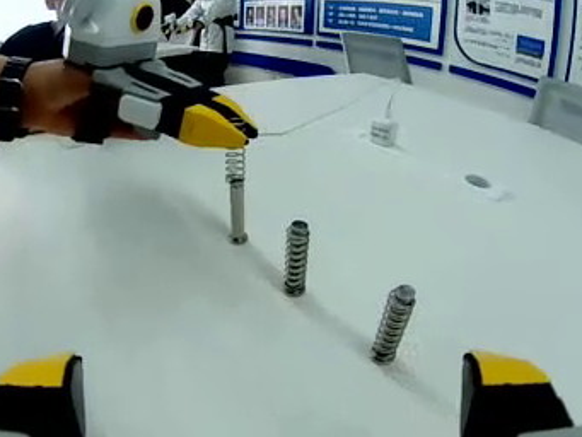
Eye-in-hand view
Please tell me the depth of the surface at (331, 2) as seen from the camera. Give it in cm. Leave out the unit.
251.5
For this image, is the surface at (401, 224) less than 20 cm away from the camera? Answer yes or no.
no
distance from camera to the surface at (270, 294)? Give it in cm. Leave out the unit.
25.8
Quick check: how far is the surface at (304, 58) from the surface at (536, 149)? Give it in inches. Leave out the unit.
107.5
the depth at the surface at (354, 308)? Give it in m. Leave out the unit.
0.250
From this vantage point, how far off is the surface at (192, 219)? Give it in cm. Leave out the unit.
33.9
